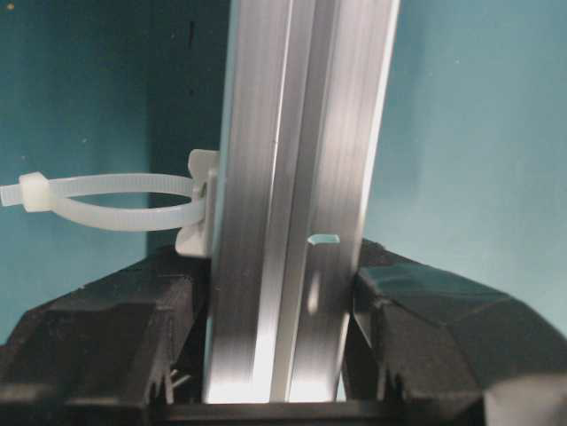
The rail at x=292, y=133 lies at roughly 11 cm from the camera.
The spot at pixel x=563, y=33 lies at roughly 16 cm from the camera.
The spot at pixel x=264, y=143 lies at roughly 11 cm from the camera.
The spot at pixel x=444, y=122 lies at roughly 17 cm from the camera.
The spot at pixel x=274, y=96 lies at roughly 10 cm from the camera.
